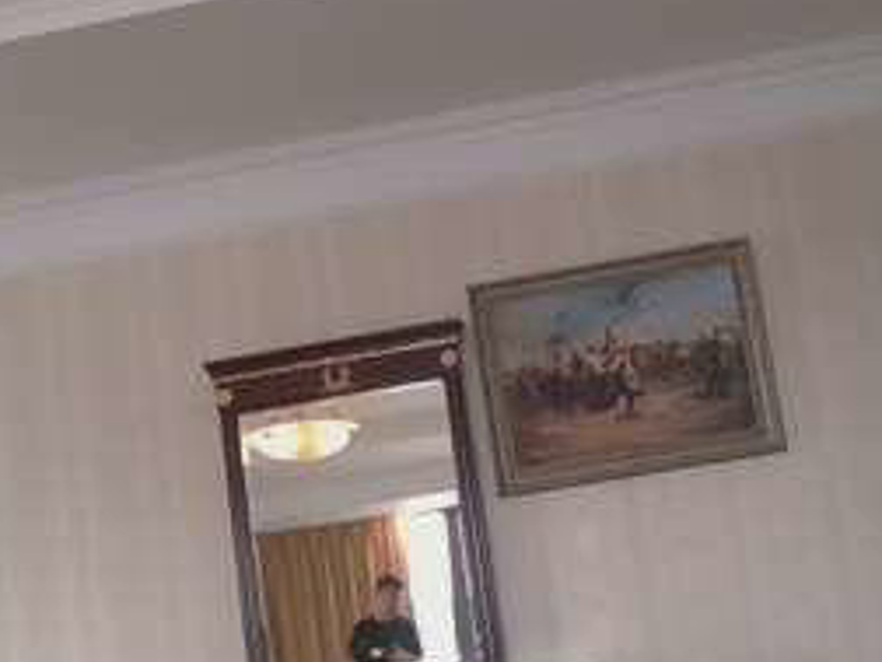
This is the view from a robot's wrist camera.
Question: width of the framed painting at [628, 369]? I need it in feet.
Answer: 2.5 feet

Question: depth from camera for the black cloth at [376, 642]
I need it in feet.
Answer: 12.1 feet

